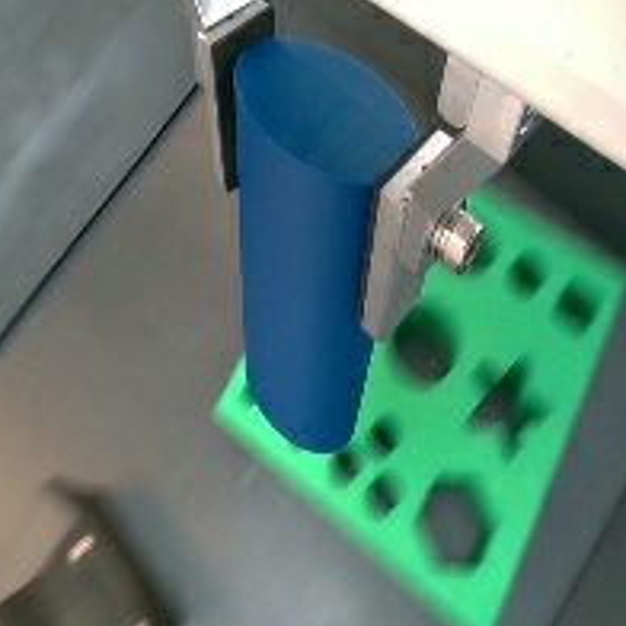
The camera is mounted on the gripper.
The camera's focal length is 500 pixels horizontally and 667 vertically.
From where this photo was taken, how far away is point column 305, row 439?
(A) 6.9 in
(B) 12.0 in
A
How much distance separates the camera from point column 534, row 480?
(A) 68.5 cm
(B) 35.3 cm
B
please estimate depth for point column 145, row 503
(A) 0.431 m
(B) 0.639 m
A
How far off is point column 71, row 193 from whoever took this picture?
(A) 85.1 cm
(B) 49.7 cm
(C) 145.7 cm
B
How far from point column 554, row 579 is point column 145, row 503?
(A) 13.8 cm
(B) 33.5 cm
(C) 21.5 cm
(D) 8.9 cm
B
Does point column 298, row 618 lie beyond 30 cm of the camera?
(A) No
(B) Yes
B
